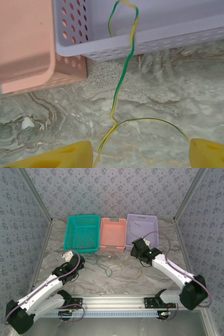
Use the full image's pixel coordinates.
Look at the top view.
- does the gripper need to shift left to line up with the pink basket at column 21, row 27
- Yes.
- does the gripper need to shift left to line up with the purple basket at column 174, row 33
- No.
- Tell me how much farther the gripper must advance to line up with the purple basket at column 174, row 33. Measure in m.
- In the gripper's forward direction, the gap from the tips to the purple basket at column 174, row 33 measures 0.087 meters.
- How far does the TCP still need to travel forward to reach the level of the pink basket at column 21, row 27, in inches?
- Along where the gripper points, the separation between its tips and the pink basket at column 21, row 27 is 9.0 inches.
